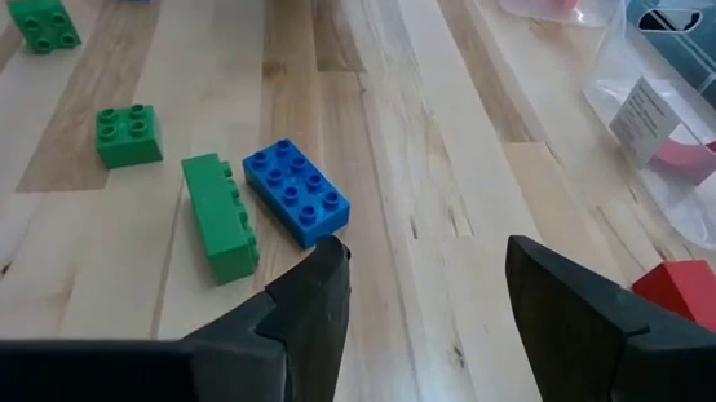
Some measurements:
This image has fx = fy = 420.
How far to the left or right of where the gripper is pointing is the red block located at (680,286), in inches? right: 5.8 in
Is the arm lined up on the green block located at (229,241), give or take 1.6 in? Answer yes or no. no
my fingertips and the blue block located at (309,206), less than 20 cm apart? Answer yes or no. yes
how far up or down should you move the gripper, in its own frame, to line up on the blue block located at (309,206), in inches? down: 1.4 in
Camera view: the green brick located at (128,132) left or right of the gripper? left
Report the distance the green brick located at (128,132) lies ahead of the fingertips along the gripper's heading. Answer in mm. 150 mm
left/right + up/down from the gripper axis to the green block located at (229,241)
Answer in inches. left: 3.4 in, down: 1.6 in
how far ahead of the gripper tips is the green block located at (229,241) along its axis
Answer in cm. 8.4 cm
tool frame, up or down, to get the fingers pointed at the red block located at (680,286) down
